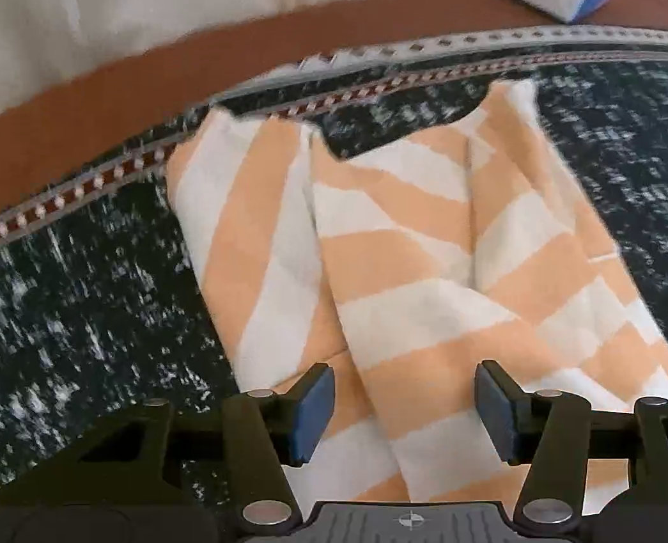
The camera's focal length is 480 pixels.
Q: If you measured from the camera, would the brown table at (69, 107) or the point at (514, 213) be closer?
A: The point at (514, 213)
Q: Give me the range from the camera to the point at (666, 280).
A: 0.218 m
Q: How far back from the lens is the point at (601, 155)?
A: 0.256 m
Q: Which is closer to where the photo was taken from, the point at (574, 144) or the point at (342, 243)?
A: The point at (342, 243)
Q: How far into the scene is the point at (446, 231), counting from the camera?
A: 0.210 m
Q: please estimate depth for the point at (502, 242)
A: 0.199 m
